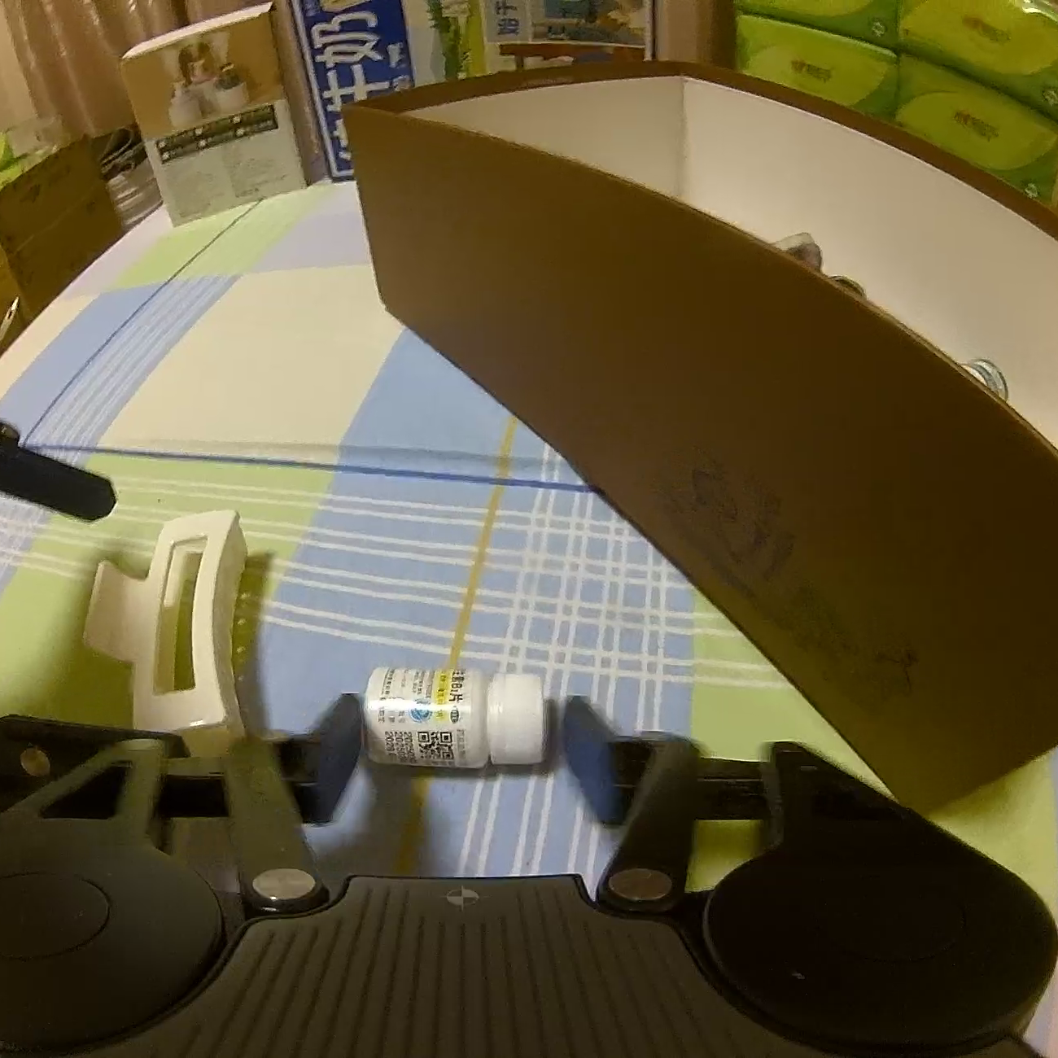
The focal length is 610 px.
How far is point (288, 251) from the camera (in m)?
0.384
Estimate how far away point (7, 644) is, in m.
0.212
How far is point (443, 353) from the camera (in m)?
0.281
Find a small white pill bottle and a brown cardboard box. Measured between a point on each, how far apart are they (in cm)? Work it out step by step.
Small white pill bottle: pixel (429, 718), depth ≈ 15.2 cm
Brown cardboard box: pixel (880, 519), depth ≈ 11.0 cm
Gap in the image plane ≈ 11.2 cm
Depth gap = 15.2 − 11.0 = 4.2 cm
Straight-line distance = √(gap in the image plane² + depth gap²) = √(11.2² + 4.2²) = 12.0 cm
